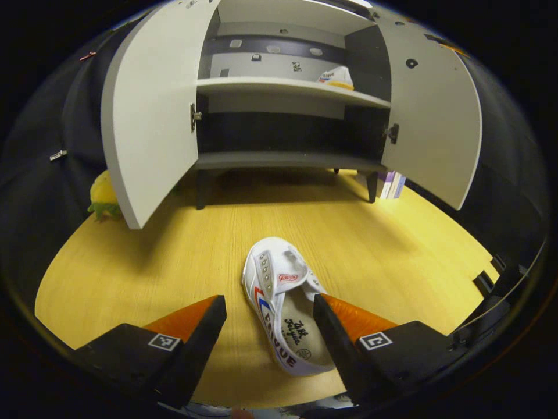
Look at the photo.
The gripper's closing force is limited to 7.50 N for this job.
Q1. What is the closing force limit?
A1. The closing force limit is 7.50 N.

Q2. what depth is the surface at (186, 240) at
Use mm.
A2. 310

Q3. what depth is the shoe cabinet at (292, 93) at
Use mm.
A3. 390

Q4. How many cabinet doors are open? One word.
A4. Two

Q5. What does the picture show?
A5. A gripper is reaching toward a white shoe on a yellow wood-grain surface, in front of a cabinet with its doors open.

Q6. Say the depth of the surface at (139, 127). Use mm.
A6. 123

